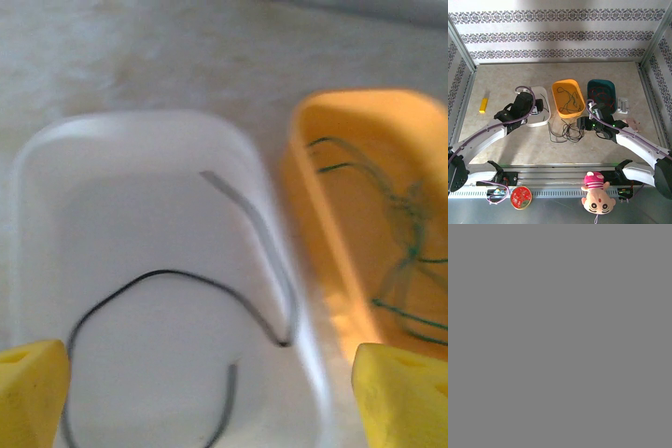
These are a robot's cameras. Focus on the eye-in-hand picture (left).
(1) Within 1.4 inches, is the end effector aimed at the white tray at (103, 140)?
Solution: No.
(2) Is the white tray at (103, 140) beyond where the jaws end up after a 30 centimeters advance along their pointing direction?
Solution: No.
